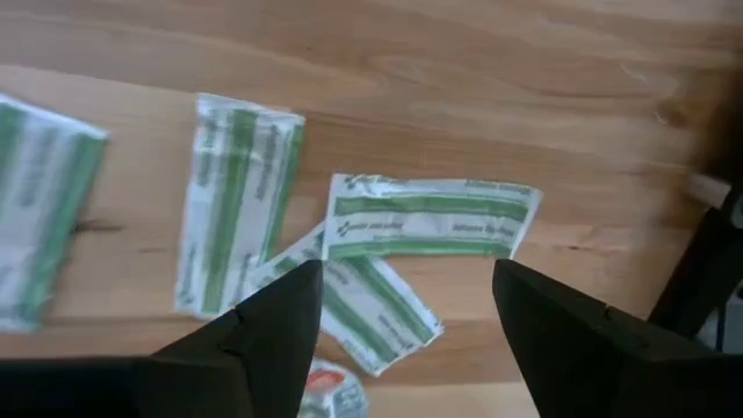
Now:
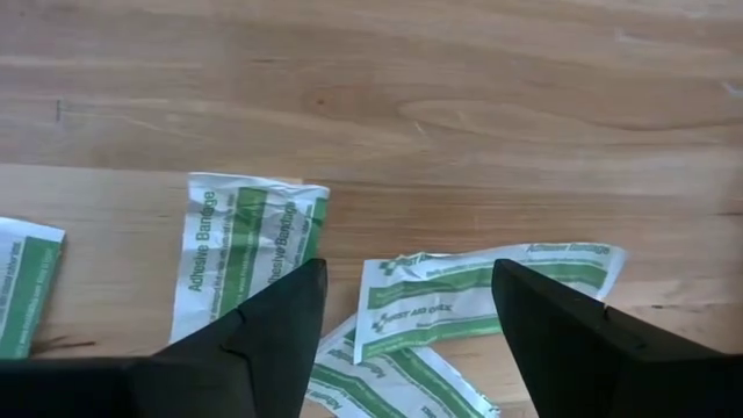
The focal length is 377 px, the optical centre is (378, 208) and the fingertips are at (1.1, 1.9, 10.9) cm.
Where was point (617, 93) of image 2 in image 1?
[537, 65]
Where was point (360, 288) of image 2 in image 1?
[328, 196]
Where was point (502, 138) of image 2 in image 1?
[446, 91]
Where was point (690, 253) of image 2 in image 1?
[599, 204]
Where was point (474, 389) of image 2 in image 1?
[421, 304]
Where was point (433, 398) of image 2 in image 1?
[387, 308]
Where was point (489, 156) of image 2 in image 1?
[436, 104]
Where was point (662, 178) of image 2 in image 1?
[574, 137]
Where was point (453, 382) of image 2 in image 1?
[404, 295]
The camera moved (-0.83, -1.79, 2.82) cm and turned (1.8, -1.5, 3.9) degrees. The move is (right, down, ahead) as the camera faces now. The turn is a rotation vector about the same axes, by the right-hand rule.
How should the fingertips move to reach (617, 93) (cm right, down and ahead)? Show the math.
Match in image 1: (537, 65)
Lens distortion: small
Corrected for the turn = (537, 65) rotated by (-1.8, 1.5, -3.9) degrees = (537, 66)
Disparity in x = 537 - 617 = -80 px
Pixels from centre = 537 - 378 = 159 px
Depth = (focal length × move right - pixels from centre × move ahead) / disparity = (377 × (-0.83) - 159 × 2.82) / (-80) = (-312.91 - 448.38) / (-80) = -761.29 / (-80) = 9.5 cm
Right of the camera = (x - centre x) × depth / focal length = (617 - 378) × 9.5 / 377 = 6.0 cm
Down from the camera = (y - centre y) × depth / focal length = (93 - 208) × 9.5 / 377 = -2.9 cm
From the fingertips = (right, down, depth) - fingertips = (6.0, -2.9, 9.5) - (1.1, 1.9, 10.9) = (4.9, -4.8, -1.4) cm
Between the fingers? no
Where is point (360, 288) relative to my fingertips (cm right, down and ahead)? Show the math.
Match in image 1: (328, 196)
Lens distortion: small
Corrected for the turn = (328, 196) rotated by (-1.8, 1.5, -3.9) degrees = (338, 211)
Disparity in y = 211 - 288 = -77 px
Pixels from centre = 211 - 208 = 3 px
Depth = (focal length × move down - pixels from centre × move ahead) / disparity = (377 × (-1.79) - 3 × 2.82) / (-77) = (-674.83 - 8.46) / (-77) = -683.29 / (-77) = 8.9 cm
Right of the camera = (x - centre x) × depth / focal length = (360 - 378) × 8.9 / 377 = -0.4 cm
Down from the camera = (y - centre y) × depth / focal length = (288 - 208) × 8.9 / 377 = 1.9 cm
From the fingertips = (right, down, depth) - fingertips = (-0.4, 1.9, 8.9) - (1.1, 1.9, 10.9) = (-1.5, 0.0, -2.0) cm
Between the fingers? yes
